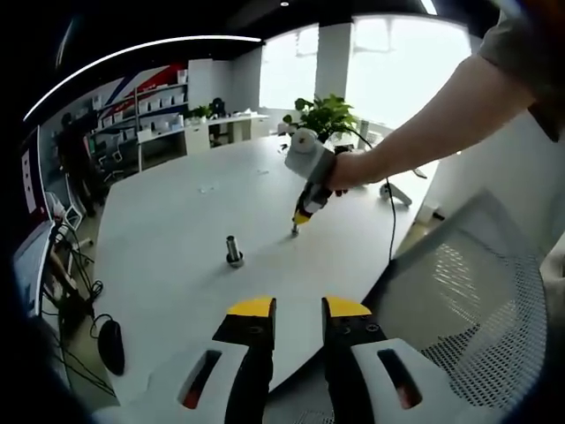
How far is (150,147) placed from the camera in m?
3.44

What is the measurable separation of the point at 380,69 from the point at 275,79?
2470 millimetres

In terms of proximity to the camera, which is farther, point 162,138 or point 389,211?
point 162,138

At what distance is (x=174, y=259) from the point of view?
344mm

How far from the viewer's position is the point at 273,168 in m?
0.79

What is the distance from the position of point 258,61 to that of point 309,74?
185.5 cm

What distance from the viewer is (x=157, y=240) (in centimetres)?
38.5

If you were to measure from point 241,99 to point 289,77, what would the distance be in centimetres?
199.1

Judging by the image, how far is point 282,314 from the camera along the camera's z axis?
0.903 feet

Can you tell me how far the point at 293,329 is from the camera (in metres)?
0.25

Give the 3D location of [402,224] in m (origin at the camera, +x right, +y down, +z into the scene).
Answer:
(0.318, 0.026, 0.495)

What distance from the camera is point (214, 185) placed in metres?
0.63

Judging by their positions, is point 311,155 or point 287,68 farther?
point 287,68

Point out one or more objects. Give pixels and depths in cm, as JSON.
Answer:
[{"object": "stud", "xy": [233, 251], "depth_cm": 33.2}, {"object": "potted plant", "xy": [327, 113], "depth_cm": 90.9}]

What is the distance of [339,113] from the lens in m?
0.92

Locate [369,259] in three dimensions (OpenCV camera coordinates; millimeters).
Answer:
(163, 95, 383)

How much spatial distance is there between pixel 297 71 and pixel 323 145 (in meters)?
3.92

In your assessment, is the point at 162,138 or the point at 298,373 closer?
the point at 298,373
